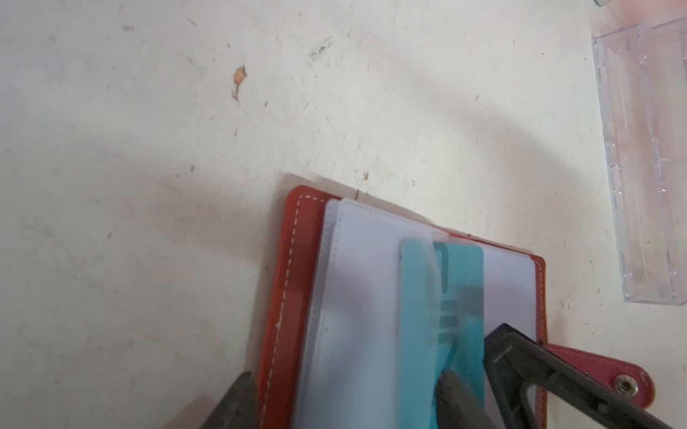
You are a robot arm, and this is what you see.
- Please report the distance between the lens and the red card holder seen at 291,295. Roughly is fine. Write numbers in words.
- Twelve centimetres.
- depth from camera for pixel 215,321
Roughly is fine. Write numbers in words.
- Eleven centimetres.
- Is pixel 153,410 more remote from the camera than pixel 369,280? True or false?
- False.
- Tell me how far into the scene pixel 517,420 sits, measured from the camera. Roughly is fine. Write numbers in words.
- Thirteen centimetres.
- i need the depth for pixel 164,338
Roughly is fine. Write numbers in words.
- Ten centimetres.
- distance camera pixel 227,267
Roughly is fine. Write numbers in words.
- Eleven centimetres.
